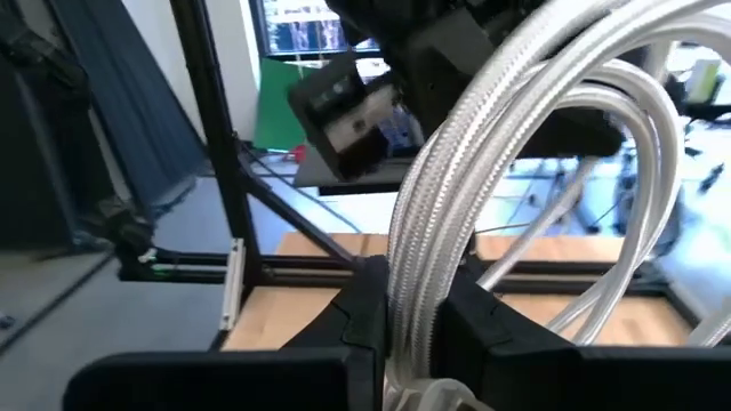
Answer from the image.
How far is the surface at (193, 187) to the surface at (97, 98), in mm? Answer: About 1022mm apart.
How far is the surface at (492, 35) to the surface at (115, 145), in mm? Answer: About 2943mm apart.
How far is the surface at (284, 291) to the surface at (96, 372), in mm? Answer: About 692mm apart.
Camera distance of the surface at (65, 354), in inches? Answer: I'd say 65.1in.
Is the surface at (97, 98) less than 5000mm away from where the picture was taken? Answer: yes
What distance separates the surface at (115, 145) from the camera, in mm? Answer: The camera is 2481mm from the surface at (115, 145).
